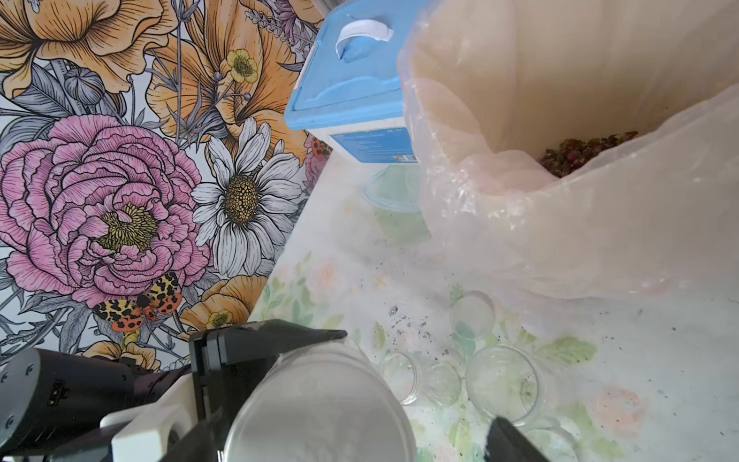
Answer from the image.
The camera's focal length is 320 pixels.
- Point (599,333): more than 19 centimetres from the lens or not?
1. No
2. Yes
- 2
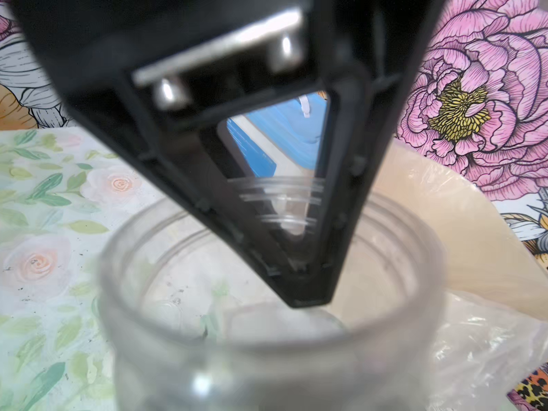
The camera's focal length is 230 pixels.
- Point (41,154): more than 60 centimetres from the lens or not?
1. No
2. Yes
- 1
